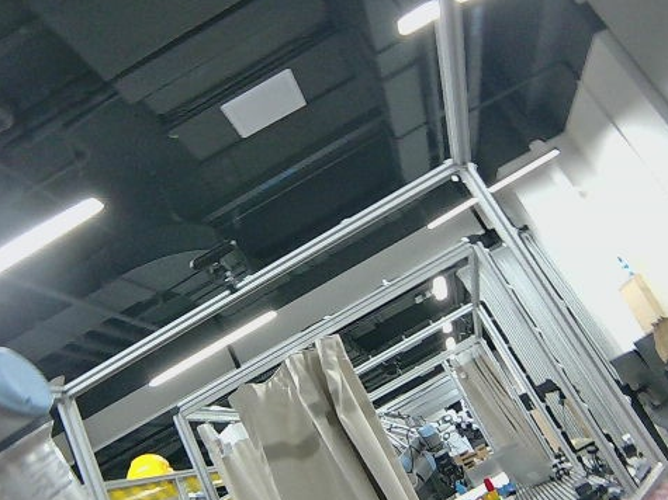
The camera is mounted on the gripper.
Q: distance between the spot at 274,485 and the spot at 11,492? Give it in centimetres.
137.0 centimetres
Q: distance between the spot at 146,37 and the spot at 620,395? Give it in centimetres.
281.1 centimetres
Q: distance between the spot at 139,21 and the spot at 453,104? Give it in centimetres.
237.4 centimetres
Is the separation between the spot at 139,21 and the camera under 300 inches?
yep
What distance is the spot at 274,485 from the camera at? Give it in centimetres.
212.1 centimetres
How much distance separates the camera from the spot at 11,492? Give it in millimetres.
849 millimetres
